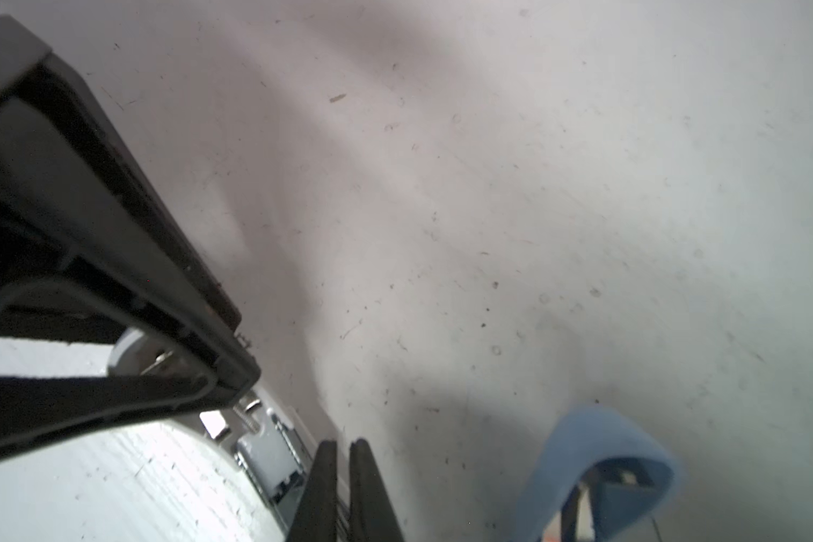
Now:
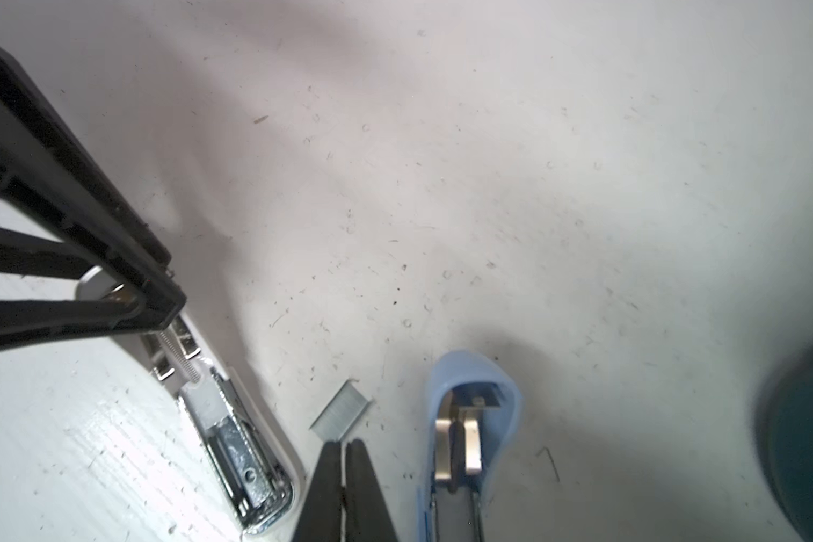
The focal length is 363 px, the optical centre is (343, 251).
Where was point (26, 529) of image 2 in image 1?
[66, 537]
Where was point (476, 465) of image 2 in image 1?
[588, 534]
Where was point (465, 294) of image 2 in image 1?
[563, 323]
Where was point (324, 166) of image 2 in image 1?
[408, 159]
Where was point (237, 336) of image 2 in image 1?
[303, 345]
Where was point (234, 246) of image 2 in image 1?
[304, 242]
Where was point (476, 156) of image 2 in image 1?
[582, 163]
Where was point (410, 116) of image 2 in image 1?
[508, 110]
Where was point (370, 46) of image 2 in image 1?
[465, 24]
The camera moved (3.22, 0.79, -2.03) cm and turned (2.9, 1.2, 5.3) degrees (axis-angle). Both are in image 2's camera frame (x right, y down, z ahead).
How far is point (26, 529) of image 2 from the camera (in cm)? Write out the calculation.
Same point in image 1: (66, 537)
Lens distortion: small, but non-square pixels can throw off triangulation
Estimated depth ≈ 14.0 cm
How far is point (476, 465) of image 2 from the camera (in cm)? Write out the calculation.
Same point in image 1: (588, 534)
Lens distortion: small, but non-square pixels can throw off triangulation
Estimated depth ≈ 12.7 cm
